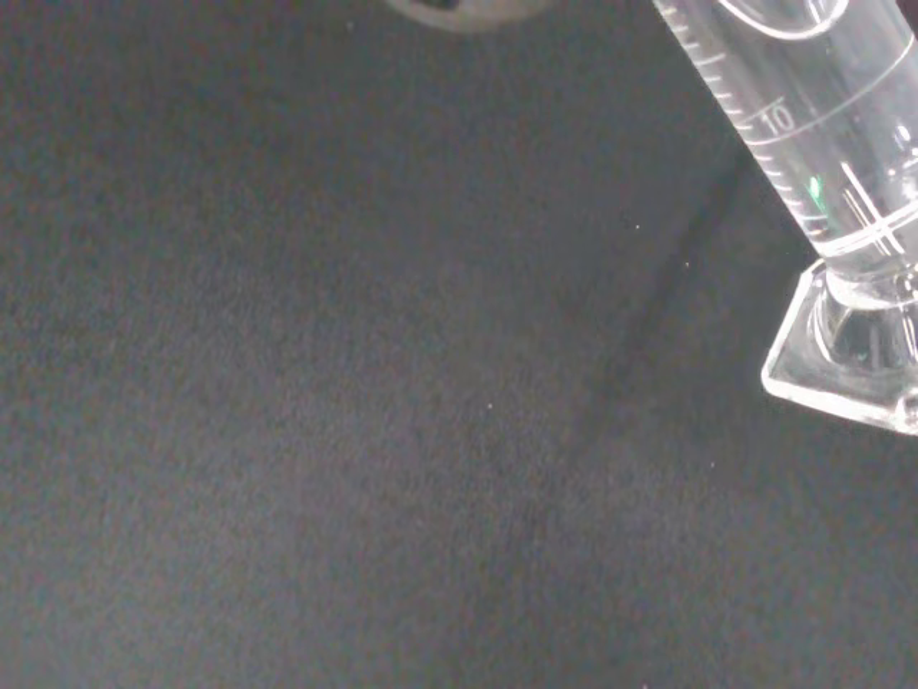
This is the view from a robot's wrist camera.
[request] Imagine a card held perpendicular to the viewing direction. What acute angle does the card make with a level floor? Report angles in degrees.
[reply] Approximately 9 deg.
